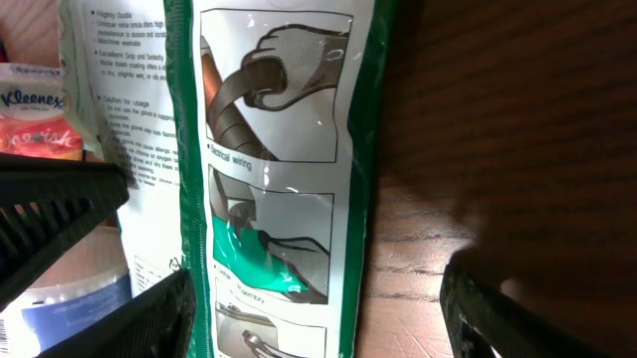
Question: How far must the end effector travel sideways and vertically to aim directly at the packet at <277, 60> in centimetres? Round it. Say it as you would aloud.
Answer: One centimetre left; six centimetres up

